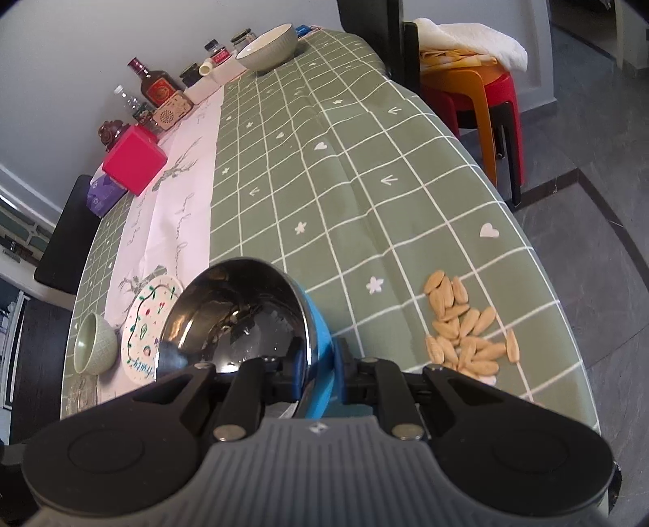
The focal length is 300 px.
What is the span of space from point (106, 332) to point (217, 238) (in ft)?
0.710

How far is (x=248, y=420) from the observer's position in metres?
0.060

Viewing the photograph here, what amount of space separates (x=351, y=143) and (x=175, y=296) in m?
0.268

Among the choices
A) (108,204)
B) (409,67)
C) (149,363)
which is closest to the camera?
(149,363)

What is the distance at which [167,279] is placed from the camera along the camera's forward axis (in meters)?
0.352

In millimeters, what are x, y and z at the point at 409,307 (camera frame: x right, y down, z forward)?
(64, 24, 206)

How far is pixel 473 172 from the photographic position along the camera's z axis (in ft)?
0.746

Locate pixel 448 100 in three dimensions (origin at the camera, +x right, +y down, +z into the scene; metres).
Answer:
(0.328, -0.436, 0.626)

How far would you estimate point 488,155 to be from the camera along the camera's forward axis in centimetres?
70.4

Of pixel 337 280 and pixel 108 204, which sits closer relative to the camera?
pixel 337 280

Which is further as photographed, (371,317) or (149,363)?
(149,363)

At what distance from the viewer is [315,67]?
0.453m

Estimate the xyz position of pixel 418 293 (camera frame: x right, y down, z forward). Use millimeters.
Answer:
(71, 15, 207)

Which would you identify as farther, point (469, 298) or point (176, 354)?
point (469, 298)

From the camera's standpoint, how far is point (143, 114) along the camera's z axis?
716 millimetres

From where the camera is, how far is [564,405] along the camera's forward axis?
0.412ft

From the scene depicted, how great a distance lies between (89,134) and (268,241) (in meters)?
0.968

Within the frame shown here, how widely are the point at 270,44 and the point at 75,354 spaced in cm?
66.5

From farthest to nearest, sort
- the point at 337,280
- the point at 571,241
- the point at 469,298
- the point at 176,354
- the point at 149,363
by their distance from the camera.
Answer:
the point at 571,241, the point at 149,363, the point at 337,280, the point at 469,298, the point at 176,354

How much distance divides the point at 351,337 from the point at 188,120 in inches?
28.73

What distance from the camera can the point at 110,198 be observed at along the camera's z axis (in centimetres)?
66.6

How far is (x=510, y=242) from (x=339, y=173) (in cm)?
18.0

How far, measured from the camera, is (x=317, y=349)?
0.120 meters
